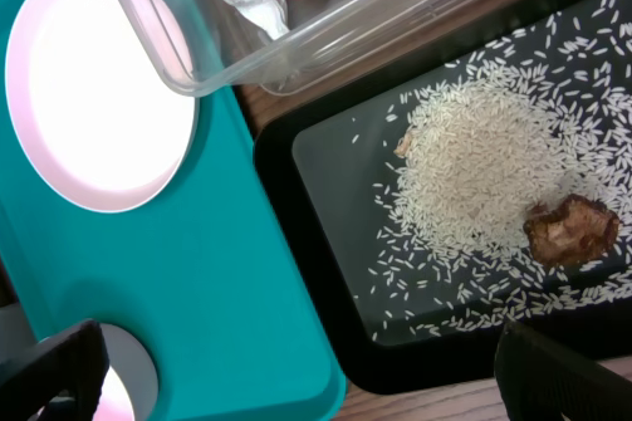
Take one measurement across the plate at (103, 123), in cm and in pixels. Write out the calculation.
Physical size ≈ 18.1 cm
Opposite edges: (23, 7), (156, 192)
Apparent size = √((156 - 23)² + (192 - 7)²) = 228 px
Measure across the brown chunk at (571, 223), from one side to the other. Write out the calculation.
Physical size ≈ 3.6 cm
Opposite edges: (564, 201), (584, 263)
Apparent size = √((584 - 564)² + (263 - 201)²) = 65 px
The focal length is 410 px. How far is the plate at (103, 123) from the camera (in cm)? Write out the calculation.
Depth = focal length × physical size / apparent size = 410 × 18.1 / 228 = 32.5 cm
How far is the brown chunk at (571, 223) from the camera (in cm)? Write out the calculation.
Depth = focal length × physical size / apparent size = 410 × 3.6 / 65 = 22.7 cm
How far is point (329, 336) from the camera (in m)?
0.28
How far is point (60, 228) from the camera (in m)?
0.38
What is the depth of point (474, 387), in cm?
27.6
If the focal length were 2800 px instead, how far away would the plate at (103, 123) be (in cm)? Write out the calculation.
Depth = focal length × physical size / apparent size = 2800 × 18.1 / 228 = 222.3 cm
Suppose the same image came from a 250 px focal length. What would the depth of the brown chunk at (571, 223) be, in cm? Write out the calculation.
Depth = focal length × physical size / apparent size = 250 × 3.6 / 65 = 13.8 cm
